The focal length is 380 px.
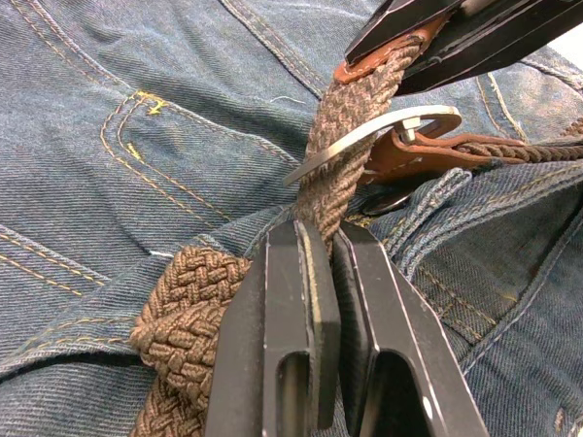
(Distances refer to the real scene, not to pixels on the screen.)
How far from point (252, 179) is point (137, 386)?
0.08m

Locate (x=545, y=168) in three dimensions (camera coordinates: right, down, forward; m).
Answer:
(0.082, -0.016, 0.123)

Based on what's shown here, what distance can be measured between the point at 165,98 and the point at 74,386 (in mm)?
120

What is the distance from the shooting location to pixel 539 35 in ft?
0.35

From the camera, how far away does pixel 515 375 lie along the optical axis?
0.407ft

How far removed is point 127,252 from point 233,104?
0.08 m

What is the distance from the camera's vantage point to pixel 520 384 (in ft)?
0.40

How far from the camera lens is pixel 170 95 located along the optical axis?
17.5 cm

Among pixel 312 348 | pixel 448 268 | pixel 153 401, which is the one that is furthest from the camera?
pixel 448 268

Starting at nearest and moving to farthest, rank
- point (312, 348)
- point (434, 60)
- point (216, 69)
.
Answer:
1. point (312, 348)
2. point (434, 60)
3. point (216, 69)

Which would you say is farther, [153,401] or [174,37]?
[174,37]

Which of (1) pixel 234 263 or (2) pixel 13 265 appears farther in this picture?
(2) pixel 13 265

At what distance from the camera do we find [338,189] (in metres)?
0.09

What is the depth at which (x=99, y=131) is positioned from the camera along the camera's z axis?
6.27 inches

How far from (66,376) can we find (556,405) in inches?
5.97

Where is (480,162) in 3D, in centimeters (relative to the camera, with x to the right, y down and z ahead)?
(6.0, -1.8, 12.2)

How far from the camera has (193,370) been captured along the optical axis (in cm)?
8.0

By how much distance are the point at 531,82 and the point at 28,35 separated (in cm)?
25.7

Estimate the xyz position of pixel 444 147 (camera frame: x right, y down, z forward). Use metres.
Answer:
(0.045, -0.021, 0.113)

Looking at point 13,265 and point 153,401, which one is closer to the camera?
point 153,401

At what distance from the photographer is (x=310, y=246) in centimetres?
7.6

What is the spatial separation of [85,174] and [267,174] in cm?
7.0

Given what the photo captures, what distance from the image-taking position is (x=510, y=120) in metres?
0.20
